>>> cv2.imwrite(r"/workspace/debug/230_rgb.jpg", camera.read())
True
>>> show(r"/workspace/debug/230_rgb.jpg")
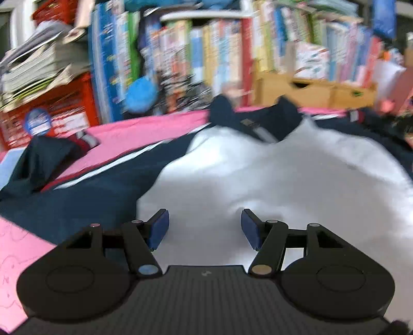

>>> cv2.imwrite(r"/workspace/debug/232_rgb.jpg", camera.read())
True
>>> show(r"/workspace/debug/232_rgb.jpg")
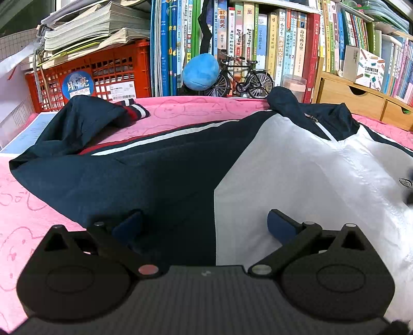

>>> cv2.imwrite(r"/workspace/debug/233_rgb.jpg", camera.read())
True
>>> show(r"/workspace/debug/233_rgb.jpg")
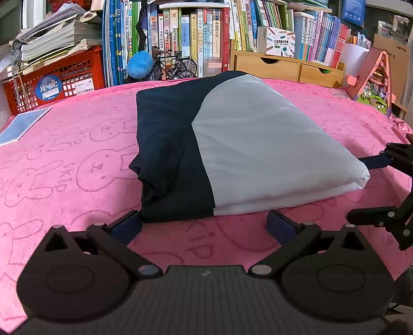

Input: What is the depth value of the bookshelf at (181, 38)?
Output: 45.4 centimeters
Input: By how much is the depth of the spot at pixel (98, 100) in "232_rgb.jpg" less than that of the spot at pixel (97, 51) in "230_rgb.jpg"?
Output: 5.7 centimeters
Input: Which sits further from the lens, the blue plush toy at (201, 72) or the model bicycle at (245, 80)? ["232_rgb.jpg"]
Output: the model bicycle
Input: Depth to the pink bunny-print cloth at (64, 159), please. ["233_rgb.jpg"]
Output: 20.8 centimeters
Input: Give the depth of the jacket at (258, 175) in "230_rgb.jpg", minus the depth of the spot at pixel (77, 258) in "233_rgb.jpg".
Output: 16.8 centimeters
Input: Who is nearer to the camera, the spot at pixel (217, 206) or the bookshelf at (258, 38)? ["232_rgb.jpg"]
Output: the spot at pixel (217, 206)
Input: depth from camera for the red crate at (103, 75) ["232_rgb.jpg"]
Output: 32.6 centimeters
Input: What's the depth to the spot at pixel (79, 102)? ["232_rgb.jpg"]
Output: 21.7 centimeters
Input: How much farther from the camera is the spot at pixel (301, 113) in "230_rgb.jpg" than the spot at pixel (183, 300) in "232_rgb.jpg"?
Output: 28.6 centimeters
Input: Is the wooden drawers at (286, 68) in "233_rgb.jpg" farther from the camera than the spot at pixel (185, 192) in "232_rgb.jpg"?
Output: yes
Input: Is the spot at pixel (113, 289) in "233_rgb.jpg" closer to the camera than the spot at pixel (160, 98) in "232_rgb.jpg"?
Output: yes
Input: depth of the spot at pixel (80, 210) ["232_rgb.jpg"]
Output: 13.0 centimeters
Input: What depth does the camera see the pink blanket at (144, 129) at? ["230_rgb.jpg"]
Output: 35.5 centimeters
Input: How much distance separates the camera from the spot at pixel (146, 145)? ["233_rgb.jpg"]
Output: 16.7 centimeters
